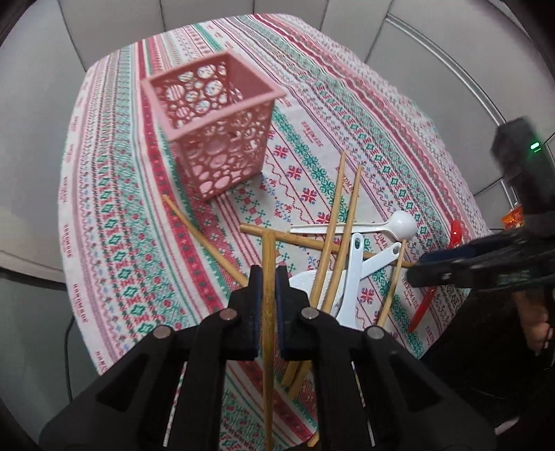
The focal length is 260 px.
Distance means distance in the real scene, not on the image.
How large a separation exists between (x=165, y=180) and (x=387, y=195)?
0.797ft

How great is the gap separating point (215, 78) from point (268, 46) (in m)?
0.285

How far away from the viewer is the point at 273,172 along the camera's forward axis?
0.716 feet

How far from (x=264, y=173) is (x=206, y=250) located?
0.095 m

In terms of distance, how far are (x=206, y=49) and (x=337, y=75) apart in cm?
24.5

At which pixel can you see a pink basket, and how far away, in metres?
(215, 132), 0.122 metres

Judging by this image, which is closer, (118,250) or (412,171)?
(118,250)

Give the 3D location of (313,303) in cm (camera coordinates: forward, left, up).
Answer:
(17.5, -3.7, -6.9)

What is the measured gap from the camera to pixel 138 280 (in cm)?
16.7

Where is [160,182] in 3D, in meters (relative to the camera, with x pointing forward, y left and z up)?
(0.203, 0.111, 0.040)

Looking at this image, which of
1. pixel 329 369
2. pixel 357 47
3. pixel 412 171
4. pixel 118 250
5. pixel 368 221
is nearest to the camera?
pixel 329 369

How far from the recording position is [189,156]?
0.422 ft

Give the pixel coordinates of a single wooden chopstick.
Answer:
(268, 312)

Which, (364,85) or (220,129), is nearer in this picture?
(220,129)

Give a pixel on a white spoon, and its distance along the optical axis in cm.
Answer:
(399, 223), 20.7 cm

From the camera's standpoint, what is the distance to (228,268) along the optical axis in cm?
17.9

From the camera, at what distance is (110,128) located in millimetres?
223

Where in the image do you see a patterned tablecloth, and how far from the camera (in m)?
[139, 243], 0.179 m

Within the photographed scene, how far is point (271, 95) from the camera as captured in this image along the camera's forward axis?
0.115 m

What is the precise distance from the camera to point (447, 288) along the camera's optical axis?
0.197 meters

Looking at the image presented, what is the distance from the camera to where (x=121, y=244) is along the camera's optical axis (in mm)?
177
